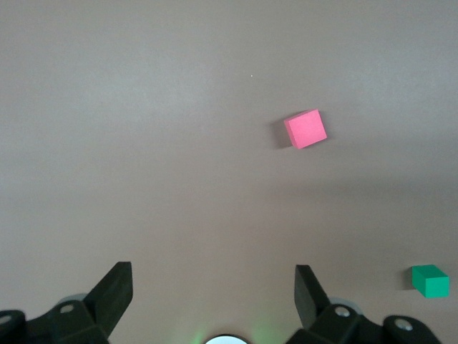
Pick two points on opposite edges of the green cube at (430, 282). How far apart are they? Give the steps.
Real size ≈ 7.0 cm
Opposite edges: (430, 265), (430, 297)
Size in pixels = 297 − 265 = 32 px
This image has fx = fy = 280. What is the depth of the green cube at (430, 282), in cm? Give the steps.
Depth = focal length × real size ÷ size in pixels = 280 × 7.0 ÷ 32 = 61.2 cm
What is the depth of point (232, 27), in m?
0.554
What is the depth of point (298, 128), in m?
0.535
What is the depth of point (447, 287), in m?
0.602
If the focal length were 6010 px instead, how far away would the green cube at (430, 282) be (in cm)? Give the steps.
Depth = focal length × real size ÷ size in pixels = 6010 × 7.0 ÷ 32 = 1314.7 cm
